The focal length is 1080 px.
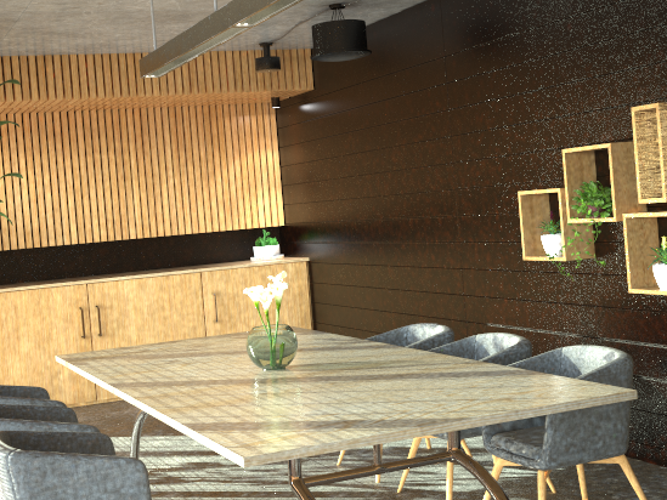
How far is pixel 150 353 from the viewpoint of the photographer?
23.8ft

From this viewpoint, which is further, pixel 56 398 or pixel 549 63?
pixel 56 398

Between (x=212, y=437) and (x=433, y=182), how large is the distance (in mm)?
5247

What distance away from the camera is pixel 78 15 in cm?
838

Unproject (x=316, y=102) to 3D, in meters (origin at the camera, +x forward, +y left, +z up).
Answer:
(11.32, 0.18, 1.56)

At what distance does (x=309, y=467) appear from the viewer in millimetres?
7626

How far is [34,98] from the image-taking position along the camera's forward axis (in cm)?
1012

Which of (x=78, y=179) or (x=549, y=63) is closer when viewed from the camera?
(x=549, y=63)

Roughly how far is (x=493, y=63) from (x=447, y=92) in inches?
28.5

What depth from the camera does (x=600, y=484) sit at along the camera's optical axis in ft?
22.0

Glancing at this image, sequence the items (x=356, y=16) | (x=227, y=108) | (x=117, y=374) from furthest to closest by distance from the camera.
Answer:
(x=227, y=108)
(x=356, y=16)
(x=117, y=374)

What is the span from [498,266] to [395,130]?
6.34ft

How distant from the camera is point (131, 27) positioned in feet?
29.9

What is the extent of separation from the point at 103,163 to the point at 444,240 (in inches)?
167

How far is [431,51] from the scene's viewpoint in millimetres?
9091

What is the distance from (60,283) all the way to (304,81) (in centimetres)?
328

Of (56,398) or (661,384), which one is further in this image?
(56,398)

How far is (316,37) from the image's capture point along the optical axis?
8.84 metres

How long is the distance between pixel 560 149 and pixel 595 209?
80 centimetres

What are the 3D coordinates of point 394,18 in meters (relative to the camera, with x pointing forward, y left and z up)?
(9.63, -0.54, 2.07)

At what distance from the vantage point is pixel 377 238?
33.9ft

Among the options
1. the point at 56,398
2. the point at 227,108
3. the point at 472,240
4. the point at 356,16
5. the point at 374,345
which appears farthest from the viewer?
the point at 227,108

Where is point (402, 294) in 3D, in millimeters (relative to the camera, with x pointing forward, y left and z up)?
(9972, -633, -406)
